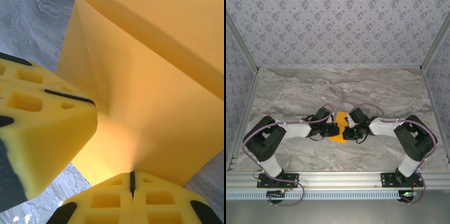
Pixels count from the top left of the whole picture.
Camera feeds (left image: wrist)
- finger alignment to the creased orange paper at 177,88: 1.7 cm right; 5.0 cm up
- viewer distance to the creased orange paper at 177,88: 7.0 cm
